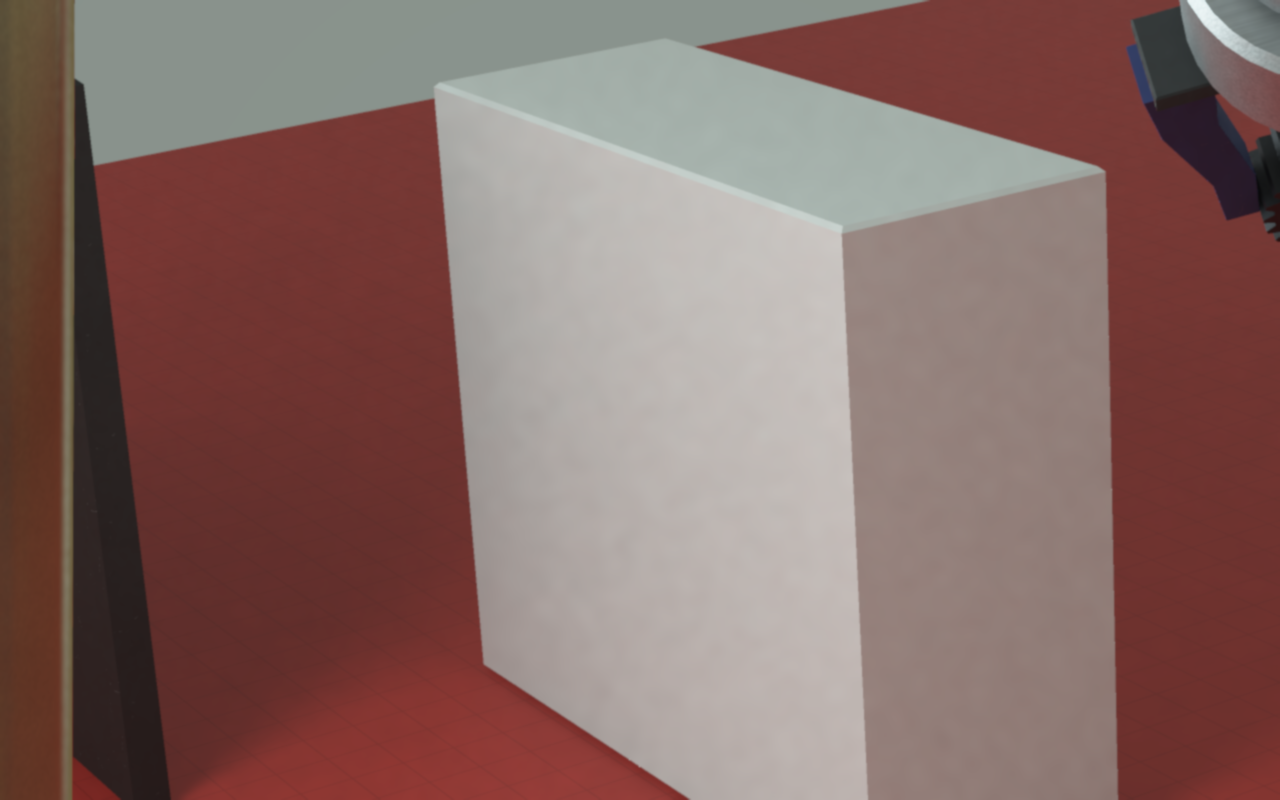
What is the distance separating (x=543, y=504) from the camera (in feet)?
9.19

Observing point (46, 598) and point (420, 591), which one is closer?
point (46, 598)

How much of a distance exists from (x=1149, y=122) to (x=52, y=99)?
439.7cm

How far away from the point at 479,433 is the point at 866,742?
0.59 metres

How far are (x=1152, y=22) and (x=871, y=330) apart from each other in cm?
160.6

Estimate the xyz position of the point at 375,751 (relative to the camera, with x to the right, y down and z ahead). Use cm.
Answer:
(-22.7, 30.2, 282.5)

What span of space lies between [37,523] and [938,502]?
2042 millimetres

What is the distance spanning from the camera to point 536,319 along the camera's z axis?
2737 millimetres

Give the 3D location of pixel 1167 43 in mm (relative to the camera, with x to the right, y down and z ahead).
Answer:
(117, -79, 726)

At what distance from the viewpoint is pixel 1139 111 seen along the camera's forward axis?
15.585 feet

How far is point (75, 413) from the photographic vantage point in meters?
2.64

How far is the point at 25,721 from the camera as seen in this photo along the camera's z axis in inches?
15.21

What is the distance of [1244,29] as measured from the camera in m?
0.69

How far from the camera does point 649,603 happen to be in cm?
267.3

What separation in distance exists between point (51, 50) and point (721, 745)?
7.446ft

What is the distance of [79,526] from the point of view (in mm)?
2693

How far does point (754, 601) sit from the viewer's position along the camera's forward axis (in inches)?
99.31

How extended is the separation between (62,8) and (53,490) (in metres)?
0.06

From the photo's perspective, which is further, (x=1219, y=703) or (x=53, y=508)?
(x=1219, y=703)

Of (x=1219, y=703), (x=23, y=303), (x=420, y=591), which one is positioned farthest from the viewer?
(x=420, y=591)

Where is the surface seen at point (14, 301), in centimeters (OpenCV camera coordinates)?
(-7.2, -1.1, 37.6)

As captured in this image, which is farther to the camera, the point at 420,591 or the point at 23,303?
the point at 420,591

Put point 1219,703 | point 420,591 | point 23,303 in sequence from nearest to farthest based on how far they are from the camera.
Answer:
1. point 23,303
2. point 1219,703
3. point 420,591
